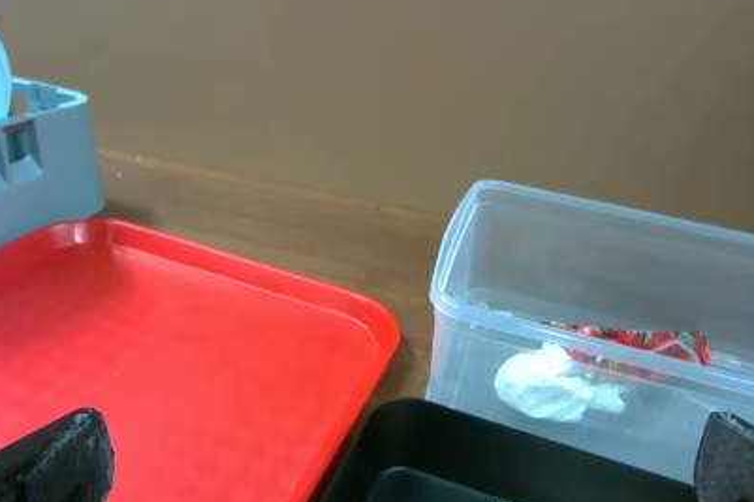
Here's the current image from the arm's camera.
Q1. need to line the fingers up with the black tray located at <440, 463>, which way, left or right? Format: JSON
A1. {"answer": "right"}

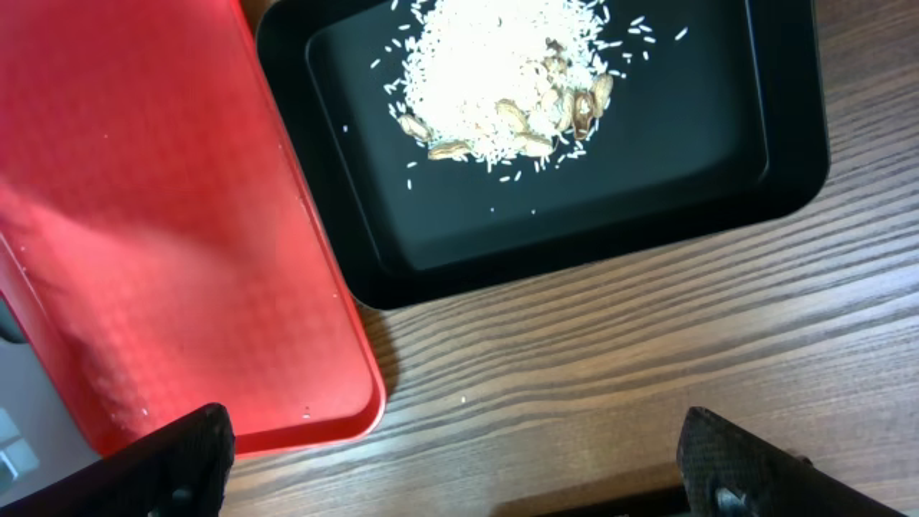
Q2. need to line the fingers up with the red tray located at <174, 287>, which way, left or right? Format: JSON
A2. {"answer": "left"}

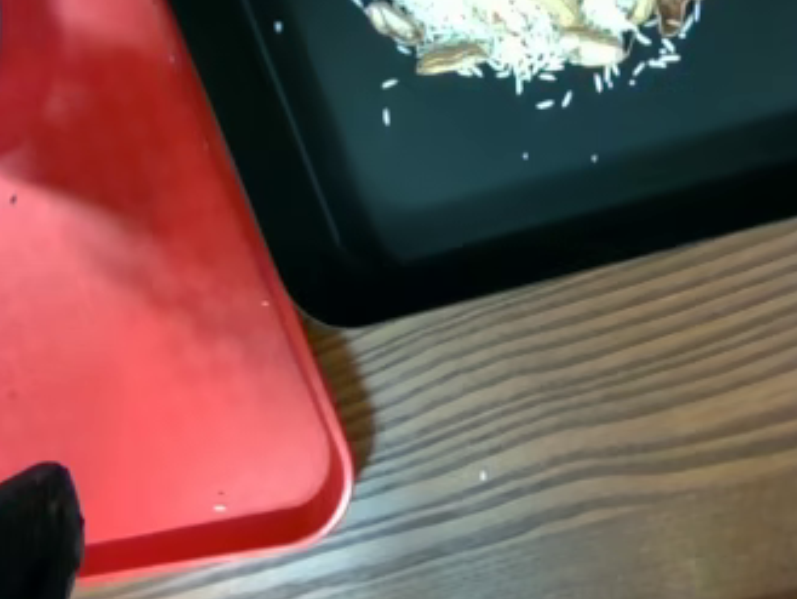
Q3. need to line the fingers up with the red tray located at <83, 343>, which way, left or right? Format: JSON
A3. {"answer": "left"}

